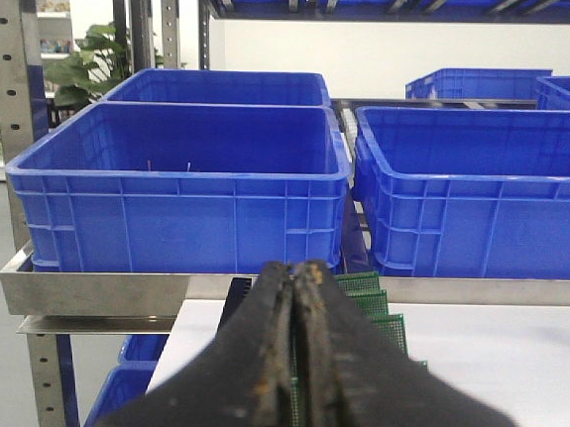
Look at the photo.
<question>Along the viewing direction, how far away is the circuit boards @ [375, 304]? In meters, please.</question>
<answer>Around 0.479 m.</answer>
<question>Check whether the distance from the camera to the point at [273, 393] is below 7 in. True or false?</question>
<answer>true</answer>
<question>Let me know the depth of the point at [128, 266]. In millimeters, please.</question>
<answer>659 mm, roughly.</answer>
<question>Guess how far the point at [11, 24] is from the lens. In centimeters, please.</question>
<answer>About 66.9 cm.</answer>
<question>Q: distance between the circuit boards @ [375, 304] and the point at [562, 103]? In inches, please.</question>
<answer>Around 32.2 in.</answer>
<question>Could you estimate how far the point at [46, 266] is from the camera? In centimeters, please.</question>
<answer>Depth: 65.7 cm.</answer>
